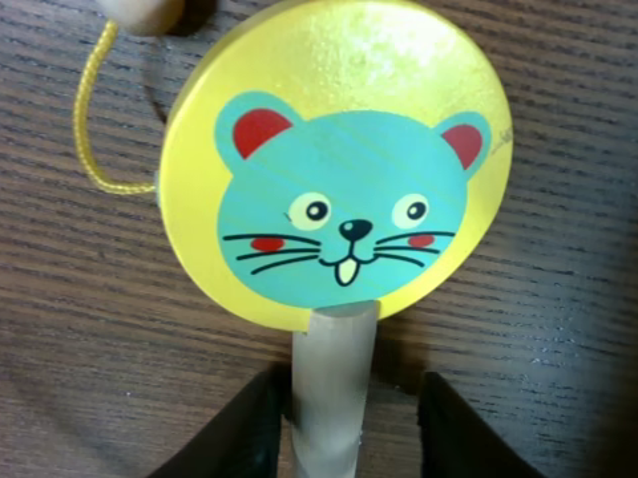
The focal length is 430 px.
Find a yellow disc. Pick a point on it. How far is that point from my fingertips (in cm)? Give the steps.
Where the fingertips would meet: at (349, 392), depth ~ 9.5 cm
Yellow disc: at (339, 145), depth ~ 5.6 cm
Forward = object depth - fingertip depth = 5.6 - 9.5 = -3.9 cm
Right of the fingertips ~ -0.1 cm
Down from the fingertips ~ -4.6 cm
Total distance = sqrt(forward**2 + right**2 + down**2) = sqrt((-3.9)**2 + (-0.1)**2 + (-4.6)**2) = 6.0 cm
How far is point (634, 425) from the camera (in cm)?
10.6
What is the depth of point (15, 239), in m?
0.08
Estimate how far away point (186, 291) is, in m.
0.09
